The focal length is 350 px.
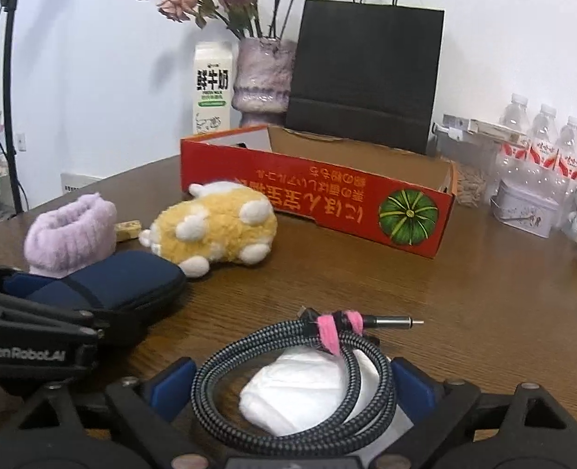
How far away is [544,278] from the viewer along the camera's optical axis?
1.061ft

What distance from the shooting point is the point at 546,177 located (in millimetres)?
498

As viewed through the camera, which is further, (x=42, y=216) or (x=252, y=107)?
(x=252, y=107)

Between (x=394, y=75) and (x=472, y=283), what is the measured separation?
1.233ft

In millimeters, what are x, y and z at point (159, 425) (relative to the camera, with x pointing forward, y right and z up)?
(63, -29, -41)

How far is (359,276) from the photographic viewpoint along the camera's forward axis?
0.286 metres

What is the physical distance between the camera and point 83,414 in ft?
0.238

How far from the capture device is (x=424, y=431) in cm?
6.1

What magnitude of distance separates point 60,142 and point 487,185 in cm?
135.1

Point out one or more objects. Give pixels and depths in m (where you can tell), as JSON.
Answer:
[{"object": "pouch", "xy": [129, 280], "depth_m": 0.192}, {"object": "coiled braided cable", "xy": [292, 439]}, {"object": "crumpled white tissue", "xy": [306, 392], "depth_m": 0.153}]

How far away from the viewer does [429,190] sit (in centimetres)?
30.5

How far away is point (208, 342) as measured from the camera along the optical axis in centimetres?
19.7

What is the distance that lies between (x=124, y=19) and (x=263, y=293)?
39.12 inches

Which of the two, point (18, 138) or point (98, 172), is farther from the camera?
point (18, 138)

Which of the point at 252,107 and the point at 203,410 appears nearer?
the point at 203,410

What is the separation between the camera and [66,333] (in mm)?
113

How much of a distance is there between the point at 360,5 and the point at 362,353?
57.7cm

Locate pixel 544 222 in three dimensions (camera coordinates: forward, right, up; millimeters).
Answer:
(455, 417, 35)
